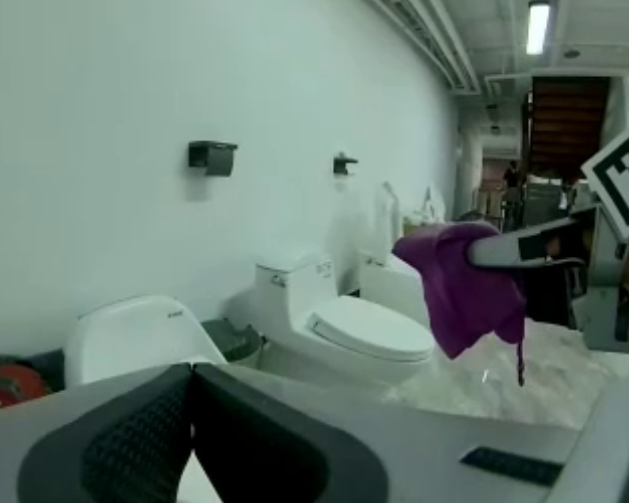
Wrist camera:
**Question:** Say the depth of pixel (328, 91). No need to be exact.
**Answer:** around 186 cm

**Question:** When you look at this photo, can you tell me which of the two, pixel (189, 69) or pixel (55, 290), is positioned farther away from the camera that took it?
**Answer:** pixel (189, 69)

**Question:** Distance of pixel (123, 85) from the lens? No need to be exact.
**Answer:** around 81 cm

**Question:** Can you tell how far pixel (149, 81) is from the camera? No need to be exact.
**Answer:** around 89 cm

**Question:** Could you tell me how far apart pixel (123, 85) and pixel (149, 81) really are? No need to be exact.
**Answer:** around 11 cm

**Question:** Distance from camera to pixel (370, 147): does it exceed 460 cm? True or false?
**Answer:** false

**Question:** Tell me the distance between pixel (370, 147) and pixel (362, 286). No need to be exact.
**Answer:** around 108 cm

